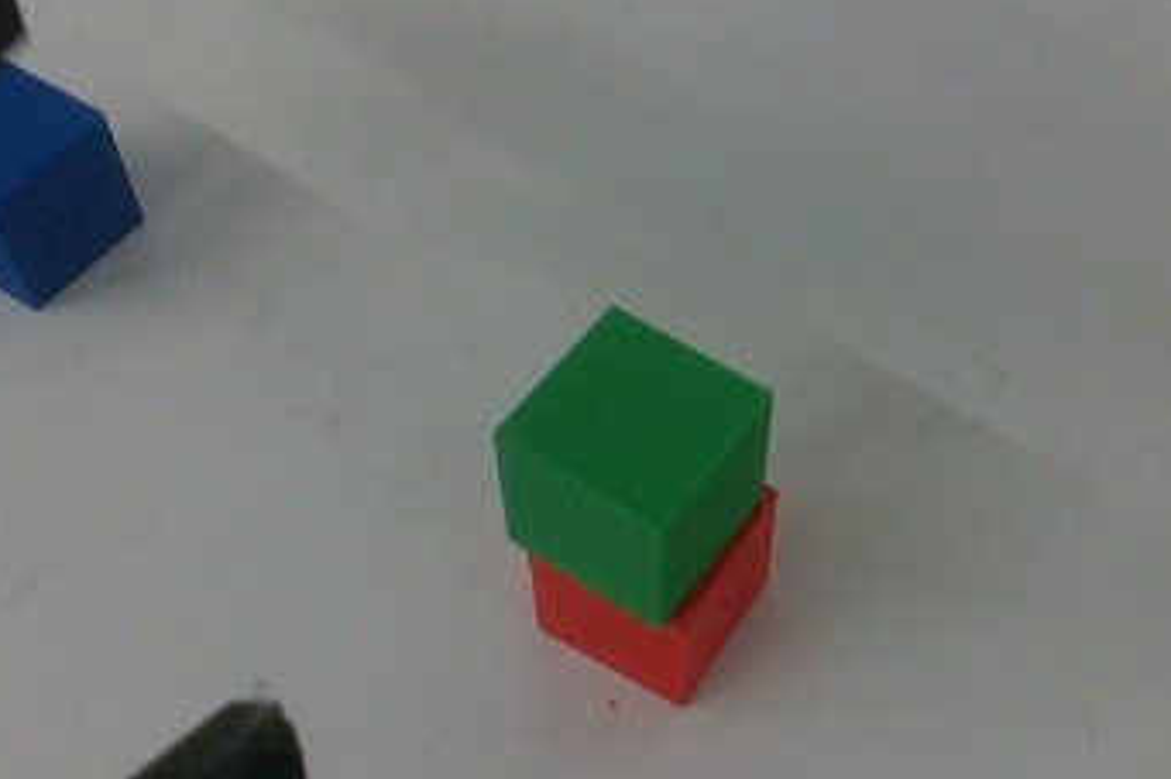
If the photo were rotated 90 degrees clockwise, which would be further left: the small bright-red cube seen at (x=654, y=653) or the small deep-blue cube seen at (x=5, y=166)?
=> the small bright-red cube
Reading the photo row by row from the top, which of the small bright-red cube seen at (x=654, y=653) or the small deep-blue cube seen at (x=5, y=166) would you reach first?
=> the small deep-blue cube
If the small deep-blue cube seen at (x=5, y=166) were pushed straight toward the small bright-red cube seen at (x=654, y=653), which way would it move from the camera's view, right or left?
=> right
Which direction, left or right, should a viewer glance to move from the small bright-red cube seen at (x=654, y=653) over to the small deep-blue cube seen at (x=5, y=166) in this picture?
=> left
